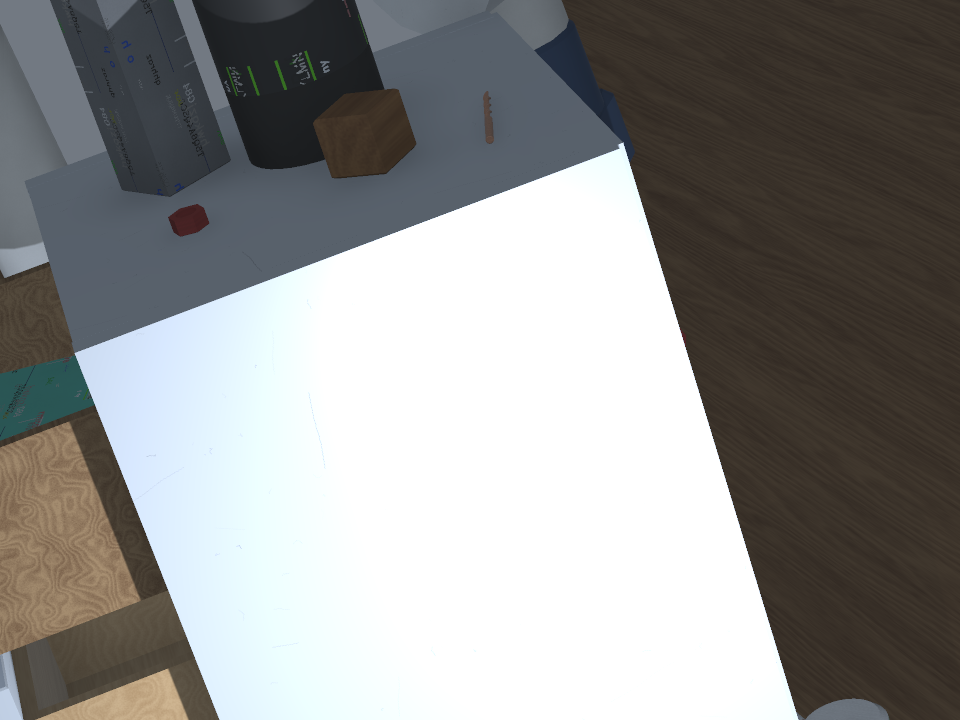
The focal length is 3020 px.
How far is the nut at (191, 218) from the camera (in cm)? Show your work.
Physical size ≈ 1.7 cm
Edge pixels: (171, 226), (205, 214)
Size in the image = √((205 - 171)² + (226 - 214)²) = 36 px
Distance = focal length × physical size / size in the image = 3020 × 1.7 / 36 = 142.6 cm
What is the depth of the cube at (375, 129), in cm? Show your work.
Physical size ≈ 4.4 cm
Edge pixels: (322, 148), (408, 119)
Size in the image = √((408 - 322)² + (148 - 119)²) = 91 px
Distance = focal length × physical size / size in the image = 3020 × 4.4 / 91 = 146.0 cm
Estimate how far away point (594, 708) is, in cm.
147.3
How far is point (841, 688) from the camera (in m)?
3.63
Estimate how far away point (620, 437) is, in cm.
142.6
